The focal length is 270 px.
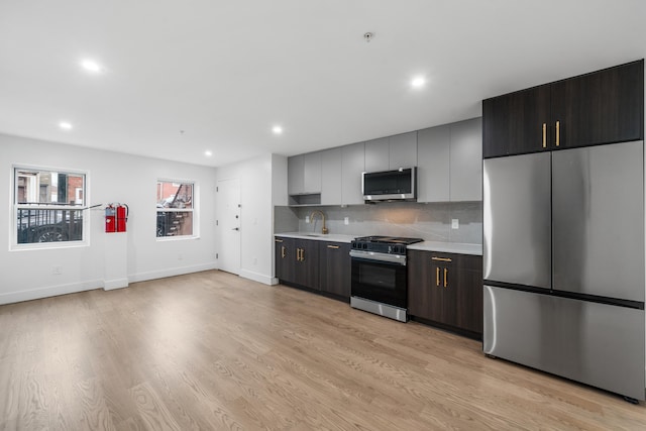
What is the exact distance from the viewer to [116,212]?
4.74 m

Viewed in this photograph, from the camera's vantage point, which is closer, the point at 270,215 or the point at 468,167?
the point at 468,167

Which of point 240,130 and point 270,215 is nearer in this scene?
point 240,130

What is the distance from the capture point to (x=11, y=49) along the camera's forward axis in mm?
1870

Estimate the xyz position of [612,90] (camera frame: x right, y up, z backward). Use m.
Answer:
(2.22, 0.96, -2.05)

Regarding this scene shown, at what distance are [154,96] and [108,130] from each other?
5.49ft

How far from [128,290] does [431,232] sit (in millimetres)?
5086

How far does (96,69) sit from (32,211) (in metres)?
3.72

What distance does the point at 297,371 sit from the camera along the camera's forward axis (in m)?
2.28

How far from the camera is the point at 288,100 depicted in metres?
2.72

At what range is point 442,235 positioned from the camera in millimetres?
3703

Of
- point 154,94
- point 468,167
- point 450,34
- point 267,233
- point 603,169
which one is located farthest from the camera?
point 267,233

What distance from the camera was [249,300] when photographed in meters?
4.13

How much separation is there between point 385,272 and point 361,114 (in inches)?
78.1

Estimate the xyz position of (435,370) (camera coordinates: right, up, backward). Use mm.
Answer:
(974, -1345, -2316)

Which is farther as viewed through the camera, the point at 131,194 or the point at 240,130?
the point at 131,194

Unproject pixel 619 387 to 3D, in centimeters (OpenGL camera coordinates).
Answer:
(220, -127, -199)

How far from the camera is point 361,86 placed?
7.93 ft

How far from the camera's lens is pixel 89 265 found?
462 cm

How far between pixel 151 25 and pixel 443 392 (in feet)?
10.5

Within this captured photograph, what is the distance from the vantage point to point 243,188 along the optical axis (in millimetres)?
5574

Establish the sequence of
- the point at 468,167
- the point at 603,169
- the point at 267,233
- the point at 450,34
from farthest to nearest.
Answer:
the point at 267,233 → the point at 468,167 → the point at 603,169 → the point at 450,34

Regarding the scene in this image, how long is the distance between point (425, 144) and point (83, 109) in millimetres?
4019
